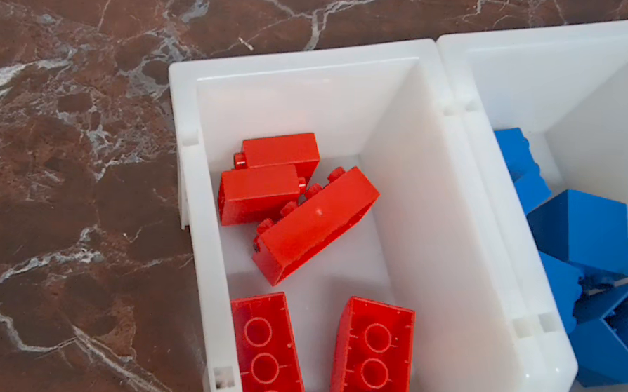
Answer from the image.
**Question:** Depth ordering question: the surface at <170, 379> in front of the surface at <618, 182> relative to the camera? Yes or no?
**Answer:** Yes

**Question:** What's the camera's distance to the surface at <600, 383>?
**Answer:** 256 mm

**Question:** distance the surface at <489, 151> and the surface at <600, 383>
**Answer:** 128 mm

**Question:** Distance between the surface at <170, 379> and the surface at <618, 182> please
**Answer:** 256 mm

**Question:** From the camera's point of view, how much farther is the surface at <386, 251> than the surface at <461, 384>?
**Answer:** 55 mm

